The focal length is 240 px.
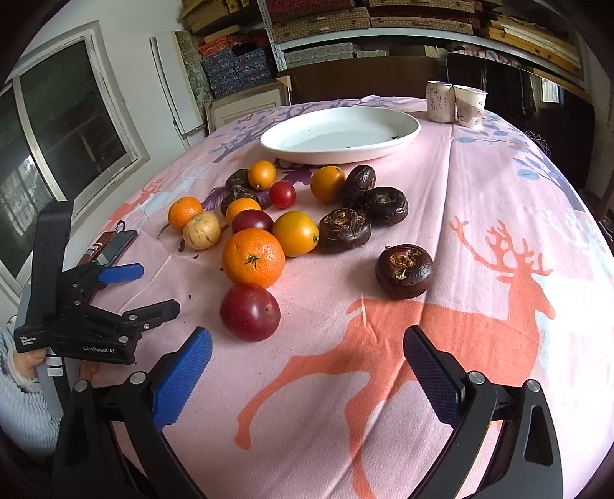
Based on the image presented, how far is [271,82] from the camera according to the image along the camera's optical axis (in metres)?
1.066

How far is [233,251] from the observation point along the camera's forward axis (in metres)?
0.153

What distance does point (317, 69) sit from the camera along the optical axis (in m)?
0.970

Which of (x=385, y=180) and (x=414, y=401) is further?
(x=385, y=180)

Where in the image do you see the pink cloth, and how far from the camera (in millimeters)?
[499,184], 198 millimeters

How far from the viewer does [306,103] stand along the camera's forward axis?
639mm

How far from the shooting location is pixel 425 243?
0.573 feet

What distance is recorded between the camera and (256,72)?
3.698ft

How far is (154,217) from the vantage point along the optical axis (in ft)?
1.085

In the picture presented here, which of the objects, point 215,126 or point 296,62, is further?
point 215,126

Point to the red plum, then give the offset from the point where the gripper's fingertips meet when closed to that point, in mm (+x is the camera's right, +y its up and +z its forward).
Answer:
(250, 312), offset (-34, 8, 1)

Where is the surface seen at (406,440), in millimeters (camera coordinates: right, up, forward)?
(49, -89, 86)

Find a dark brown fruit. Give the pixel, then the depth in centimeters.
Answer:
(404, 271), 14.1 centimeters

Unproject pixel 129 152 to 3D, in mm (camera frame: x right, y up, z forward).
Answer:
(-1097, 671, 1024)

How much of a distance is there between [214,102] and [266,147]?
1.454 m

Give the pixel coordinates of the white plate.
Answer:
[407, 134]

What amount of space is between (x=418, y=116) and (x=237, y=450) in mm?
589

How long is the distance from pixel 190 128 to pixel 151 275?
1545 millimetres

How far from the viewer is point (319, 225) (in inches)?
7.56

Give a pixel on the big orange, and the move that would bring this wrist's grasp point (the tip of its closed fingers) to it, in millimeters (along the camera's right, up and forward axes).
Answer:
[253,257], offset (-37, 39, 22)

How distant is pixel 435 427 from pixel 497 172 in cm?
29.6

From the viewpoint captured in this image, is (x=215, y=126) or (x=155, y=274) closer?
(x=155, y=274)
